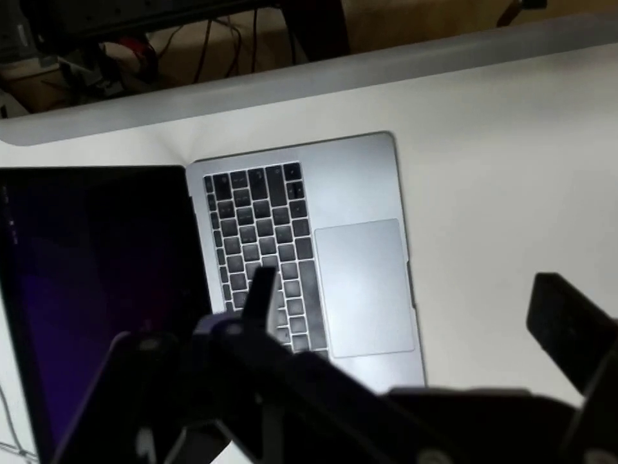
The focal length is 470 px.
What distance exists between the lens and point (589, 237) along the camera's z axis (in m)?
0.45

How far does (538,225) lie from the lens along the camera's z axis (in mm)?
459

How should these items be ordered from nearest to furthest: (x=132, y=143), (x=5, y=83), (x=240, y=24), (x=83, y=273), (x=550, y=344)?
(x=550, y=344) < (x=83, y=273) < (x=132, y=143) < (x=240, y=24) < (x=5, y=83)

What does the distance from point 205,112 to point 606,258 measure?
42.6cm

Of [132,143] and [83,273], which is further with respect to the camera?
[132,143]

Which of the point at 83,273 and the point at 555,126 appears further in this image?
the point at 555,126

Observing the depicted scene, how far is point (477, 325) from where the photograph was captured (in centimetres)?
47.8

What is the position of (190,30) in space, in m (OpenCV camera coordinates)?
(-0.293, -0.497, 1.177)

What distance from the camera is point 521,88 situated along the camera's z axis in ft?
1.46

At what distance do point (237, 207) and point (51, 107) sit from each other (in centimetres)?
111.3

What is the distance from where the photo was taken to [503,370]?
18.92 inches

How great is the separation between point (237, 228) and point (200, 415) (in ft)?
1.26

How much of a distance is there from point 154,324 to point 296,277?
145mm

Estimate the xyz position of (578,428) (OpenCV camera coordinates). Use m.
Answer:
(0.043, 0.032, 0.075)

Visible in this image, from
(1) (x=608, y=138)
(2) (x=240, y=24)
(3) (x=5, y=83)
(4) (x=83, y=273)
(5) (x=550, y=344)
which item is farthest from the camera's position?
(3) (x=5, y=83)

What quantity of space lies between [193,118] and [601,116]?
39.9 centimetres

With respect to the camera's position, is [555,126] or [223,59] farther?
[223,59]

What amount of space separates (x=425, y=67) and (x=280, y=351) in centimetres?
41.5

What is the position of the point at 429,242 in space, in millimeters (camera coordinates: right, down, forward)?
(122, 11, 475)

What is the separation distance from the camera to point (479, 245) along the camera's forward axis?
18.45 inches

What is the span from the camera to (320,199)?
0.48 metres

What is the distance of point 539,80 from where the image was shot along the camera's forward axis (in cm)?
44.3

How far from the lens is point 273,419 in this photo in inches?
3.75
